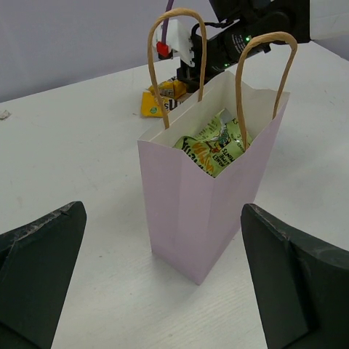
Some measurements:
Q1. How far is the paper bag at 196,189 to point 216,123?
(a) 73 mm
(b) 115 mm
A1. (b)

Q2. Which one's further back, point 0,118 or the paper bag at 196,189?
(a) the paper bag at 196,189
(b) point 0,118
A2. (b)

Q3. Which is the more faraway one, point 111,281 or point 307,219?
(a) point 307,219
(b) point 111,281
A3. (a)

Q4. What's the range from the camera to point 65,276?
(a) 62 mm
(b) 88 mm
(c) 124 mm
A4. (c)

